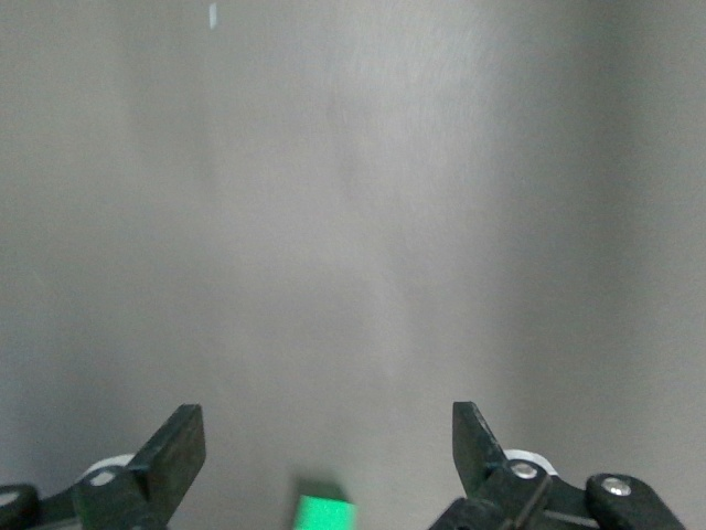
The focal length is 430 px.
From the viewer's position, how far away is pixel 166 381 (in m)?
0.325

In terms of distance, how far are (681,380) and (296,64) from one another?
360 mm

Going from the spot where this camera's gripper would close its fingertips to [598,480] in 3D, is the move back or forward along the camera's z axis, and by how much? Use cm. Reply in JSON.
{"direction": "back", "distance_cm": 6.5}

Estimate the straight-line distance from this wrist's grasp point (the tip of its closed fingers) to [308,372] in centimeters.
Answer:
16.0

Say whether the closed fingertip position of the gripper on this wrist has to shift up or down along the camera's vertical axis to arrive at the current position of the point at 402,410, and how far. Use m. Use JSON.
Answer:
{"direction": "down", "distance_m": 0.044}

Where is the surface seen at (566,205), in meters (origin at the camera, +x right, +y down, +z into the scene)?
(0.149, -0.045, 0.301)

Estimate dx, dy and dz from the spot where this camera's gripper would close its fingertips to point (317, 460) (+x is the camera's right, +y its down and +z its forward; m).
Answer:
(-0.020, 0.085, 0.165)

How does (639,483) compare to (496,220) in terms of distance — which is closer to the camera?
(639,483)

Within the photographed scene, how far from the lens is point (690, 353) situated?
0.310 metres

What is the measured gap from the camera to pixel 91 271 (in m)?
0.316

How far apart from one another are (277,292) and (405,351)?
0.104m

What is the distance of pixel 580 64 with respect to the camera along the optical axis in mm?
290

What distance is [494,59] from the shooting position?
0.956ft

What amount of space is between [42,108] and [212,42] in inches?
5.19

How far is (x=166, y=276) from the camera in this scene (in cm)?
31.5

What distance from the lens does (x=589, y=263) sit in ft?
1.001

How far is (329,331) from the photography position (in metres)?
0.317

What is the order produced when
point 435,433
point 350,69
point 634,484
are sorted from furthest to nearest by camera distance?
point 435,433 → point 350,69 → point 634,484

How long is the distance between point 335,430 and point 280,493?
0.225 feet

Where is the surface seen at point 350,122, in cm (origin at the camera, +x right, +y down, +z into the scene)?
(-0.4, -10.3, 29.9)

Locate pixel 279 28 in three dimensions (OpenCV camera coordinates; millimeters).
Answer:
(-53, -167, 293)

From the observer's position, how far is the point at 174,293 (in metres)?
0.316

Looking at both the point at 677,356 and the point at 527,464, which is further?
the point at 677,356

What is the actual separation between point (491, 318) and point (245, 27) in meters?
0.269

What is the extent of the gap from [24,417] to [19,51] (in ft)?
0.891

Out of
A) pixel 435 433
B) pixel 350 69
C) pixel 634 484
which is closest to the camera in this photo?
pixel 634 484

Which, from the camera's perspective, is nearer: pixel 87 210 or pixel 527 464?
pixel 527 464
